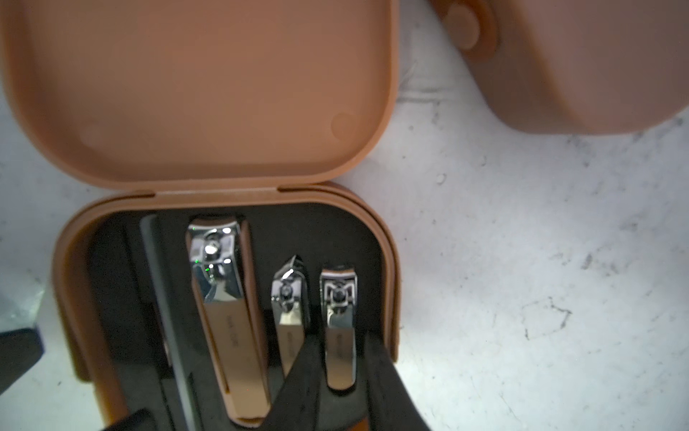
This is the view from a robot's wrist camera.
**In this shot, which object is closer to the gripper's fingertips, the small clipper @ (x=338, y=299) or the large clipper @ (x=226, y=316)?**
small clipper

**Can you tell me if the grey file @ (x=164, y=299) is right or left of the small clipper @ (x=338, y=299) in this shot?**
left

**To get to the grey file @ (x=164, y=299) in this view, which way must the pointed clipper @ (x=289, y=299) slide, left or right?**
left

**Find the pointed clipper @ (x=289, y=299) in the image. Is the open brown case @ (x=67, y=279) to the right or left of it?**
left

